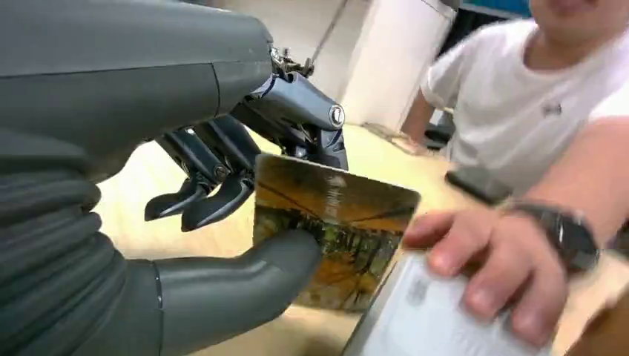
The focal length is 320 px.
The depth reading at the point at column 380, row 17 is fifty-one centimetres.
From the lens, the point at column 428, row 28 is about fifty-nine centimetres away.
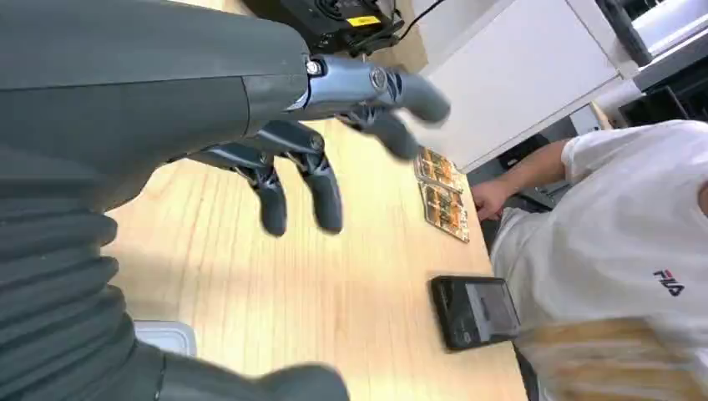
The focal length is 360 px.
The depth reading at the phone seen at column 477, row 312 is forty-one centimetres.
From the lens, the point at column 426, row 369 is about thirty-four centimetres away.
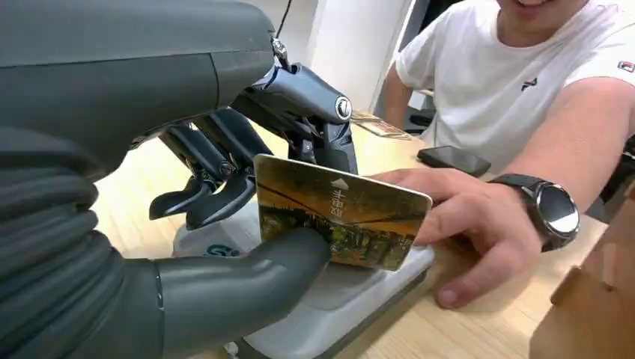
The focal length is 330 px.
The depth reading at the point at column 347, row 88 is fifty-seven centimetres.
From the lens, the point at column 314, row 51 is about fifty centimetres away.
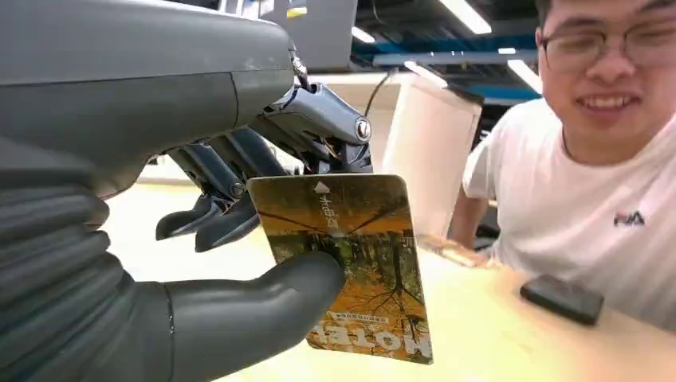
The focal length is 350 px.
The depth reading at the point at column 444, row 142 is fifty-five centimetres.
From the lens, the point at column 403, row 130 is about forty-nine centimetres away.
